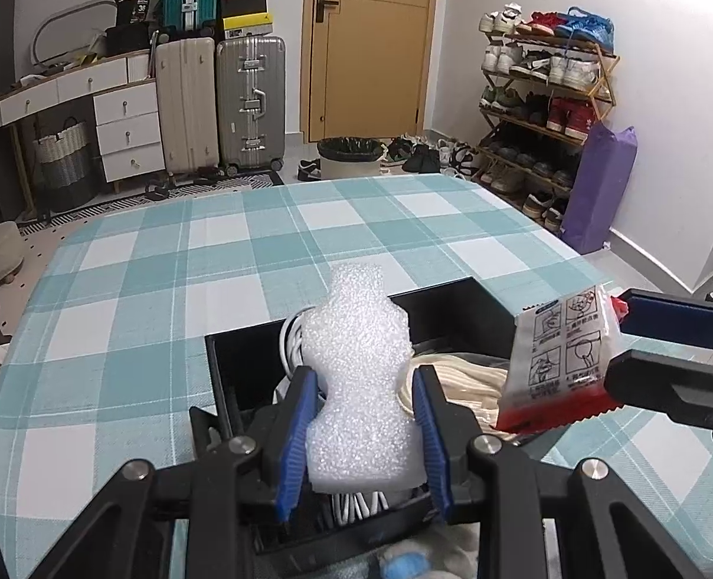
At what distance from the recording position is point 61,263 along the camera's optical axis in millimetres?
346

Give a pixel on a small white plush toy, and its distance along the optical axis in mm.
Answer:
(440, 569), 129 mm

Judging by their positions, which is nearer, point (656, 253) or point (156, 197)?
point (656, 253)

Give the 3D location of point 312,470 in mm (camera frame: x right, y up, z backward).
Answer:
(-13, -54, -98)

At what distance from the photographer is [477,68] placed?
1.862 metres

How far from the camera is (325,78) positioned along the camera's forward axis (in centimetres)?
204.5

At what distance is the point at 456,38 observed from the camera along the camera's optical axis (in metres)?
1.928

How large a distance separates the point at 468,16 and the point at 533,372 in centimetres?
250.1

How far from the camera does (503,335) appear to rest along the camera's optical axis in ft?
0.699

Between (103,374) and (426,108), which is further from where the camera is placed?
(426,108)

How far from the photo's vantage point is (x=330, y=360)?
118mm

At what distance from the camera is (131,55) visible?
1.196 metres

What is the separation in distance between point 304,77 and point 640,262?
212.7 centimetres

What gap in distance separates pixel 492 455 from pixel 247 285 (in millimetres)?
303

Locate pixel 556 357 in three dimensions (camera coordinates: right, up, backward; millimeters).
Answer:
(68, -24, -109)

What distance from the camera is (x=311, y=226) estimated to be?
1.440 ft

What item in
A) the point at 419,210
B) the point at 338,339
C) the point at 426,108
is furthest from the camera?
the point at 426,108

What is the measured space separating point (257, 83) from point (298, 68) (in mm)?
591

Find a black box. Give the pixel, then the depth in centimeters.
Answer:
[245,380], 20.5 centimeters
